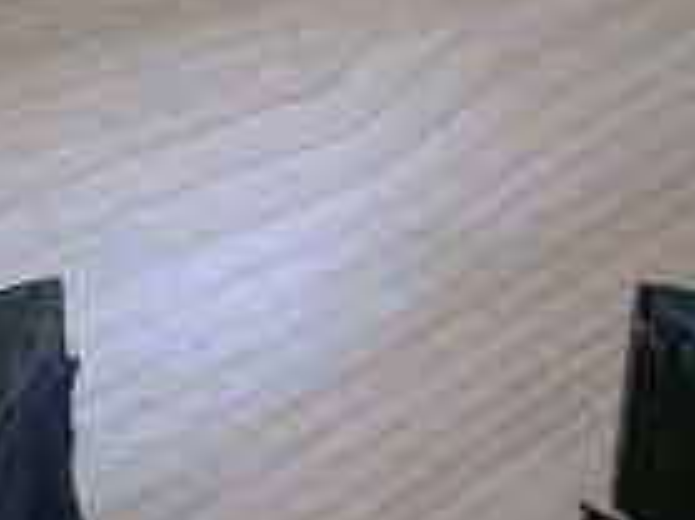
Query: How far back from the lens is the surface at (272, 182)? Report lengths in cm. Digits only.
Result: 18.7
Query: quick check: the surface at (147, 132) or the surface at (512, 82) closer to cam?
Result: surface at (147, 132)
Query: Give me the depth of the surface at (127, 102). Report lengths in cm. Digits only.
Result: 18.1
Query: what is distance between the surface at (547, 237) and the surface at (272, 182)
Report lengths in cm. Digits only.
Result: 5.5
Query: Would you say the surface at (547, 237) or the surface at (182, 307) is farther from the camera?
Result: surface at (547, 237)
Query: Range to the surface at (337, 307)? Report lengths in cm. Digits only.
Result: 18.2
